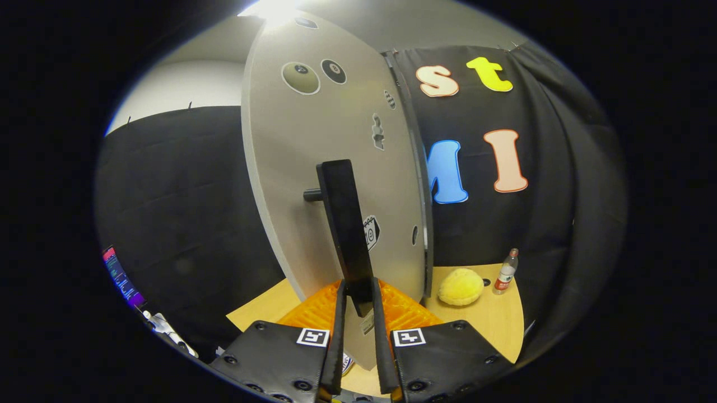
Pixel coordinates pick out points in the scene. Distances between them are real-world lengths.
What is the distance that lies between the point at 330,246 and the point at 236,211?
1.078 meters

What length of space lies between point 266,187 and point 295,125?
5.8 cm

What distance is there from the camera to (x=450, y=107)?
0.600m

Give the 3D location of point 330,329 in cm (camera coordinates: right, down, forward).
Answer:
(-1.7, 7.3, 7.6)

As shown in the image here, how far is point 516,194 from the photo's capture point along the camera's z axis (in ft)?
1.897

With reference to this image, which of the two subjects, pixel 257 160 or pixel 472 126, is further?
pixel 472 126

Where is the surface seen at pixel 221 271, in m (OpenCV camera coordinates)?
(-0.833, 0.425, 0.779)

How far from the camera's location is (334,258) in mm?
143

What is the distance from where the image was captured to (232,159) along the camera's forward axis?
0.898 meters

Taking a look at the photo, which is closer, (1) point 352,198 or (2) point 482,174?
(1) point 352,198

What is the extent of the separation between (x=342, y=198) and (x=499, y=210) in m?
0.792

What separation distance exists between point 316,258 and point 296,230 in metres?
0.031

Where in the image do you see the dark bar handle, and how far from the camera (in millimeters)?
(346,224), 115 millimeters

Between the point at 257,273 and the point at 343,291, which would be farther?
the point at 257,273

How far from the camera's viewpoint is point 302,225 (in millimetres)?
119

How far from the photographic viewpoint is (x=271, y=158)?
0.100m

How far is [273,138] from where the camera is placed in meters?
0.099

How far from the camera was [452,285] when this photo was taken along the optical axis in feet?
1.663
